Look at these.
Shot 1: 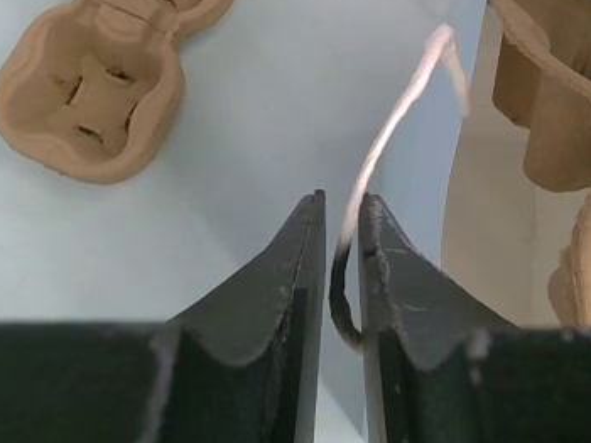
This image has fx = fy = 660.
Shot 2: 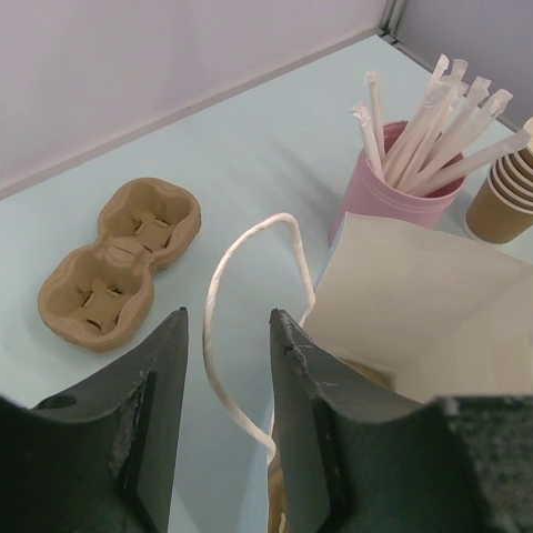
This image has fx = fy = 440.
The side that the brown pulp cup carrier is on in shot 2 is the left.
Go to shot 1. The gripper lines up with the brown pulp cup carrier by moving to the left.
